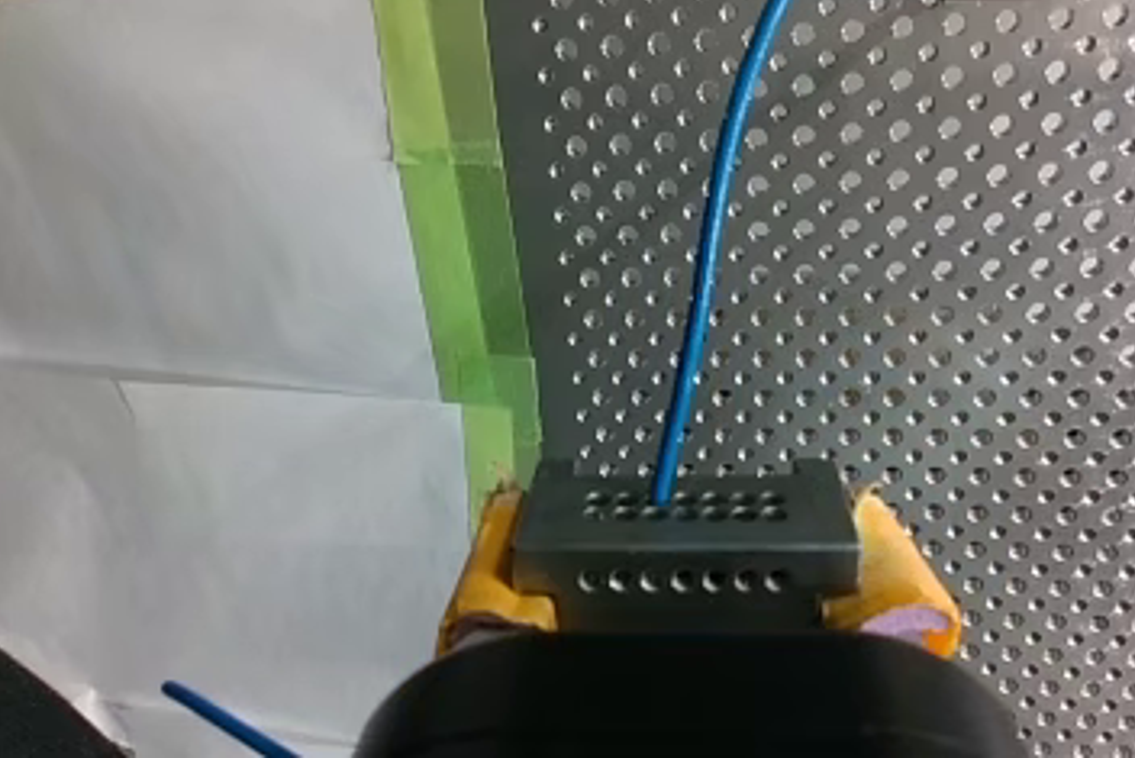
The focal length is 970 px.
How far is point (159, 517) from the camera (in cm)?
56.2
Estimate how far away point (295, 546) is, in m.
0.553
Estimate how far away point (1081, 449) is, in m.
0.448
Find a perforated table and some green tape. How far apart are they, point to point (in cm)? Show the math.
Perforated table: at (1110, 308), depth ≈ 42.1 cm
Green tape: at (465, 227), depth ≈ 45.2 cm
Gap across the image ≈ 28.8 cm
Depth gap = 45.2 - 42.1 = 3.1 cm
Straight-line distance = √(gap across the image² + depth gap²) = √(28.8² + 3.1²) = 29.0 cm
